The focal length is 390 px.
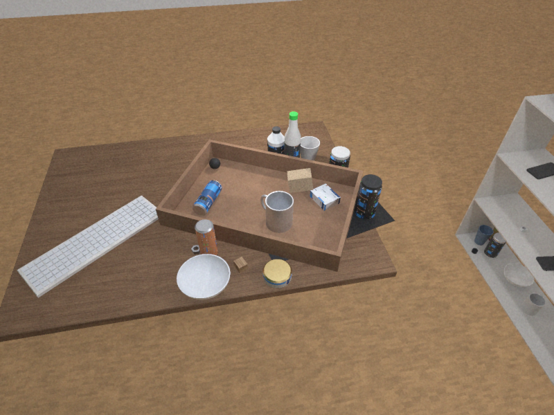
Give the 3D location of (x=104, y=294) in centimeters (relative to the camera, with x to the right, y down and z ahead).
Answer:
(-49.1, 24.8, 110.5)

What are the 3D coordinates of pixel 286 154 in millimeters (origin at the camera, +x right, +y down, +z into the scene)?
(35, -198, 1450)

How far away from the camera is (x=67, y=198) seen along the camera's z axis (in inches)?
54.25

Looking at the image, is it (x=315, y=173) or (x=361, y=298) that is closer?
(x=315, y=173)

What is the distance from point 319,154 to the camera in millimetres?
1562

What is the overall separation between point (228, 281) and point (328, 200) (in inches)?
18.07

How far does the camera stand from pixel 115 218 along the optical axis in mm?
1294

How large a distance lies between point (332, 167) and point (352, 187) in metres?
0.109

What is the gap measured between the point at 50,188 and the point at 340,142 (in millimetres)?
1992

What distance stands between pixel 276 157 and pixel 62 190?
78.9cm

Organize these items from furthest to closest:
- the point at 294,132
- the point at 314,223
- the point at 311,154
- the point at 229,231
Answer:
1. the point at 311,154
2. the point at 294,132
3. the point at 314,223
4. the point at 229,231

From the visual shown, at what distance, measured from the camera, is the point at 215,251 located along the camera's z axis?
117.9 centimetres

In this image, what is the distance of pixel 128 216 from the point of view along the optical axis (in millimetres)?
1296

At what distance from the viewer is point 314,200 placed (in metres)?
1.362

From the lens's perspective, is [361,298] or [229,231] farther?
[361,298]

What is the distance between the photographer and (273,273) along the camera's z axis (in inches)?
43.88

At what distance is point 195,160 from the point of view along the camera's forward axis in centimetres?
141.0
